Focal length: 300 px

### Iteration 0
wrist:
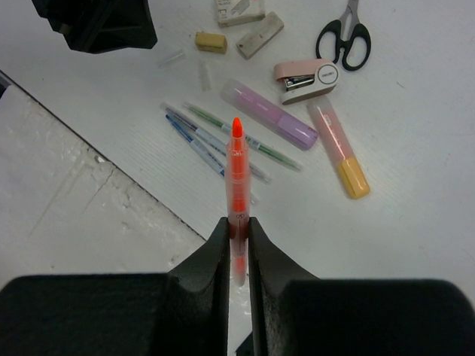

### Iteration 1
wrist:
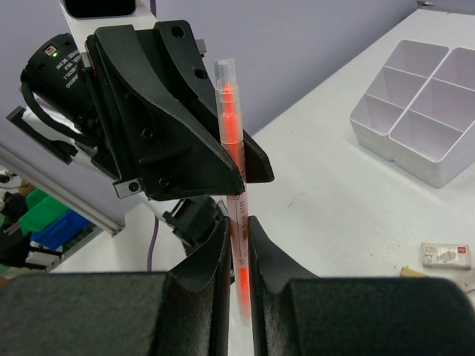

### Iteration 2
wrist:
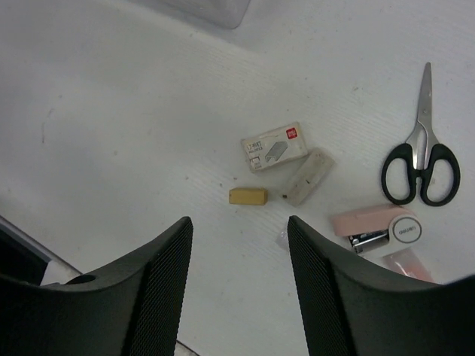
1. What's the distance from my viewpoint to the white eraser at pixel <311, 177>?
25.7 centimeters
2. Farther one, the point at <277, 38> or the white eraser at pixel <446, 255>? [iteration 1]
The point at <277, 38>
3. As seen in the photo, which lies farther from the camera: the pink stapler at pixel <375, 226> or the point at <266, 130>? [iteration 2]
The point at <266, 130>
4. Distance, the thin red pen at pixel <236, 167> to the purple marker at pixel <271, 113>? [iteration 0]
22.6 centimeters
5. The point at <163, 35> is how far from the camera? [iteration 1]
17.2 centimeters
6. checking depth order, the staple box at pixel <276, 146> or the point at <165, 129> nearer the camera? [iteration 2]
The staple box at pixel <276, 146>
